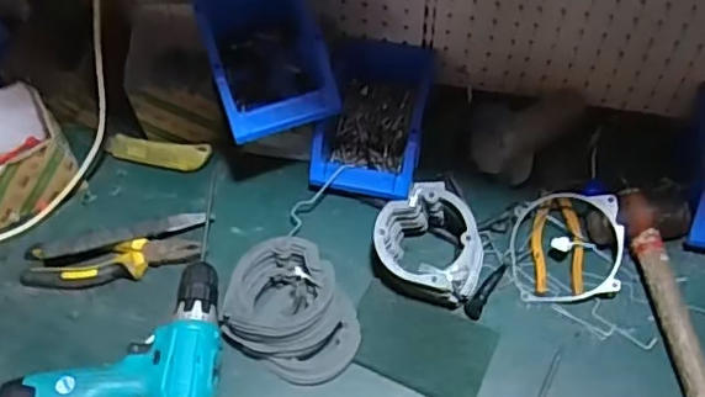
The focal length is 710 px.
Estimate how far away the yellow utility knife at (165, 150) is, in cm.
85.0
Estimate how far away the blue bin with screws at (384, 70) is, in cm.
82.7
